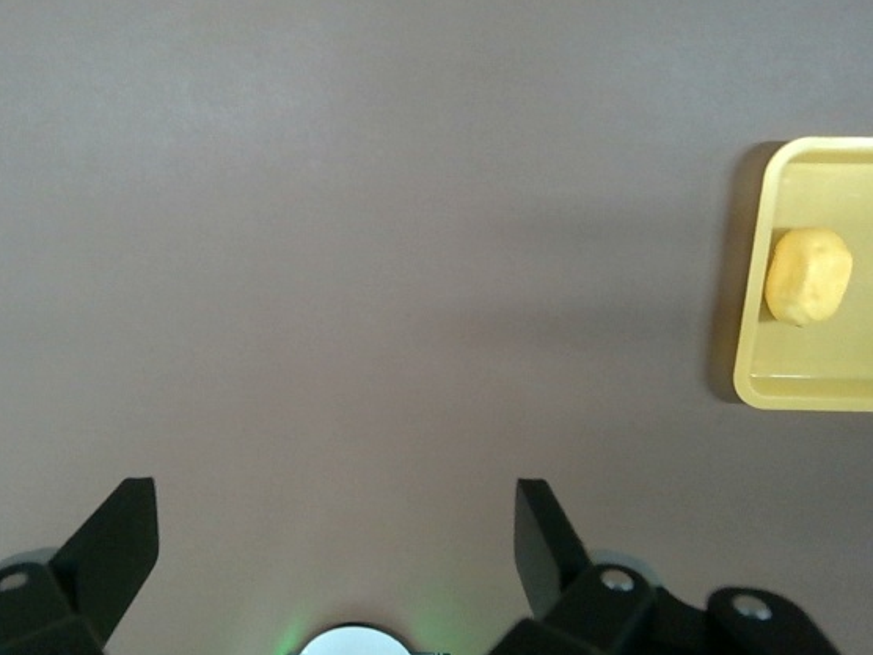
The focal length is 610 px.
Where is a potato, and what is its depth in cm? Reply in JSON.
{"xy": [809, 275], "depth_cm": 54.1}
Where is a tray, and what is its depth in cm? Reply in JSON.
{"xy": [756, 377], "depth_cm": 60.9}
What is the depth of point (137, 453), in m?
0.66
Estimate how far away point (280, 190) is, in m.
0.59
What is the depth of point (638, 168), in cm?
57.0
